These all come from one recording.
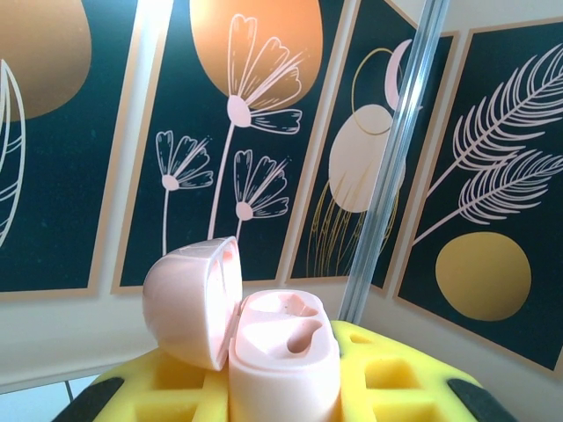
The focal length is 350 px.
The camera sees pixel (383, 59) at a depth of 76.2 cm.
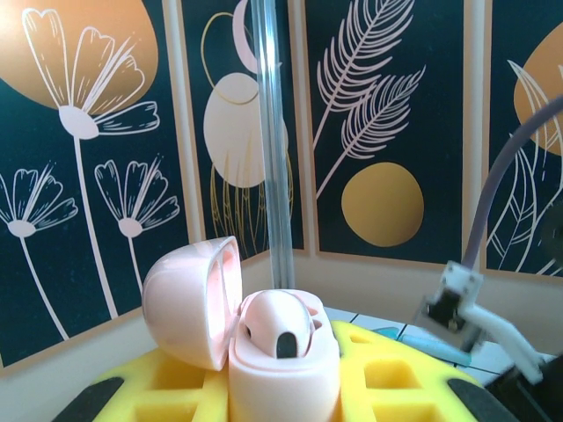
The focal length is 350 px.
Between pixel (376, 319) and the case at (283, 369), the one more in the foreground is the case at (283, 369).
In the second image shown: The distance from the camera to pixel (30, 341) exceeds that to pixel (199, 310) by 38.4 cm.
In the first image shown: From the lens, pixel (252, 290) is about 68.6 cm away.
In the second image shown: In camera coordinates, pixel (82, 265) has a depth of 49.5 cm.
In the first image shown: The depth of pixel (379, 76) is 76.8 cm.
